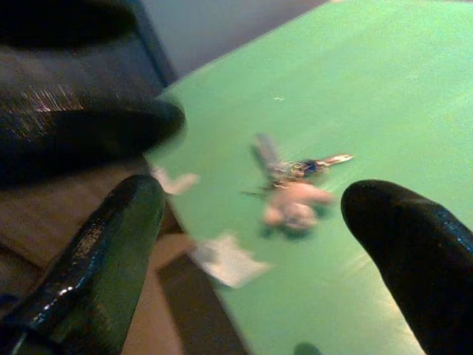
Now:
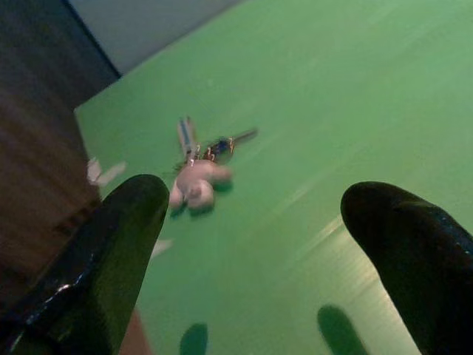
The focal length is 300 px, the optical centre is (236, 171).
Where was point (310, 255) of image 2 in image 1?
hidden
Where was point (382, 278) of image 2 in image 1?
on the gripper
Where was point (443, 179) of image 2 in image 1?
out of view
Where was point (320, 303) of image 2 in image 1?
out of view
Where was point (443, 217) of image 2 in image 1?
on the gripper
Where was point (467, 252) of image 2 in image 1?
on the gripper
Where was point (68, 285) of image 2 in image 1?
on the gripper
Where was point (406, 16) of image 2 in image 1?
out of view
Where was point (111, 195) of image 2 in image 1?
on the gripper
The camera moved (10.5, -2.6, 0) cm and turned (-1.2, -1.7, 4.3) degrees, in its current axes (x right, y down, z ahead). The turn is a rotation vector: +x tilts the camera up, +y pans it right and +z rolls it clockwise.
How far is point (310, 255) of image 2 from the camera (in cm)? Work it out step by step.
Match in image 1: hidden, so can't triangulate
Depth by eye ≈ 18.9 cm
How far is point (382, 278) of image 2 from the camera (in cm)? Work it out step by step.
Match in image 1: it moves with the camera, so can't triangulate
Depth by eye ≈ 8.7 cm
